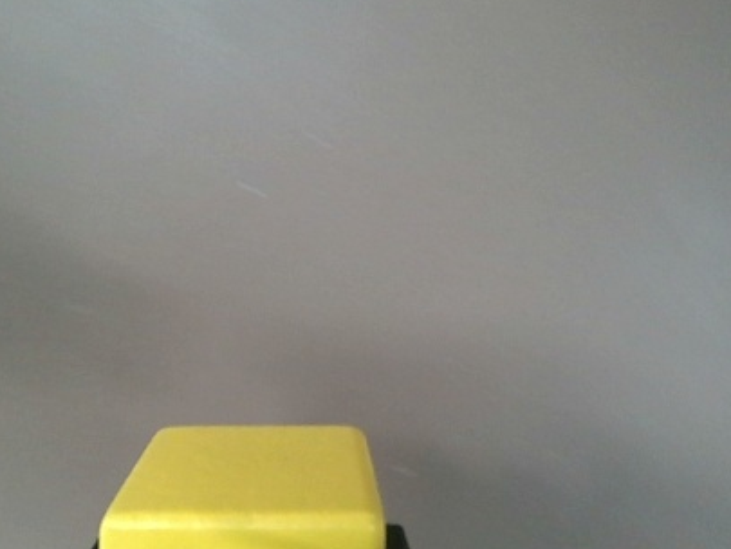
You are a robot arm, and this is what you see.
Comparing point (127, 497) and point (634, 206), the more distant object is point (634, 206).
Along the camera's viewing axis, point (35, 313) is 0.304 metres out.
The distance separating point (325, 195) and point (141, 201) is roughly 0.080 metres.
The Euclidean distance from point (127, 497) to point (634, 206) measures 0.242 metres.
